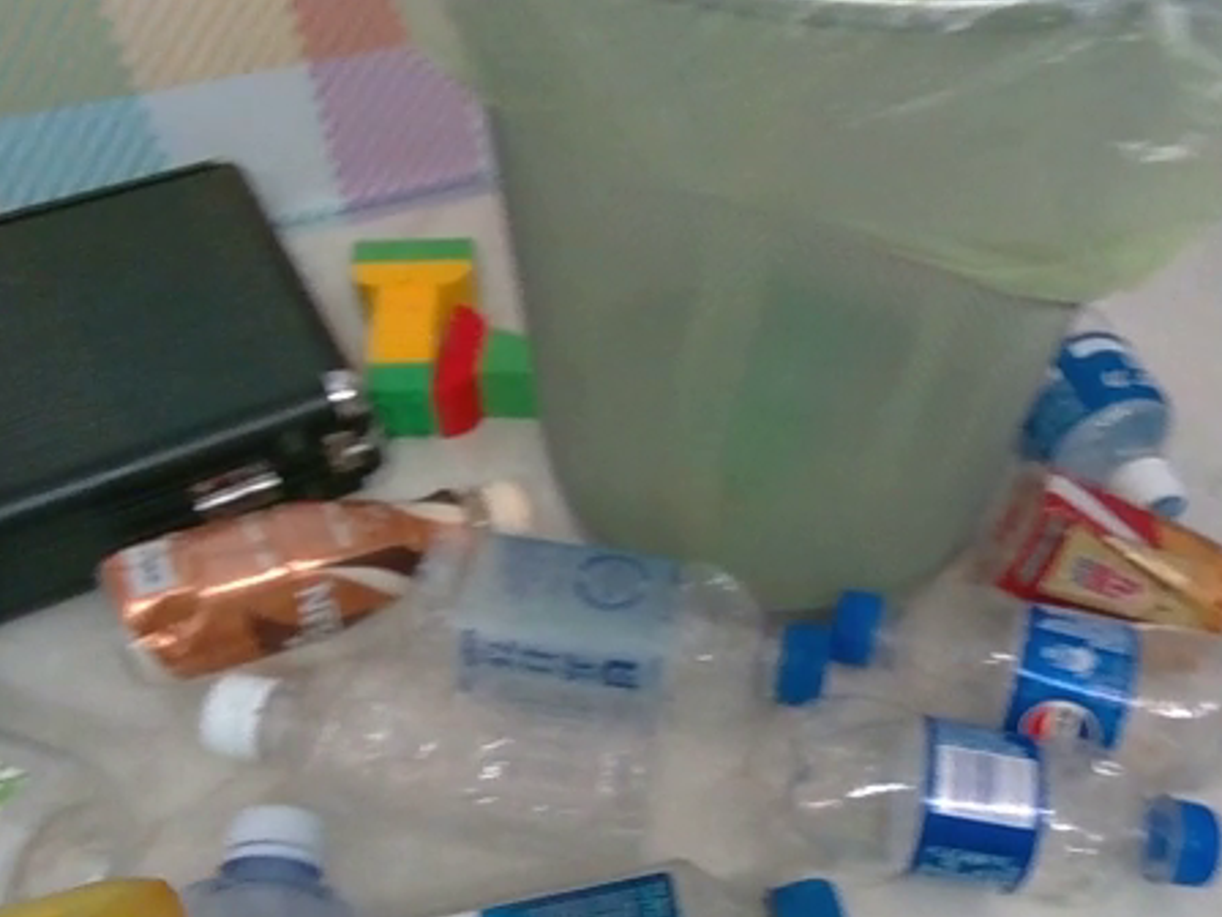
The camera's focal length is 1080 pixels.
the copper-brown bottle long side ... 137 millimeters
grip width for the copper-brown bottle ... 51 millimeters
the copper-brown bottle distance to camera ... 404 millimeters
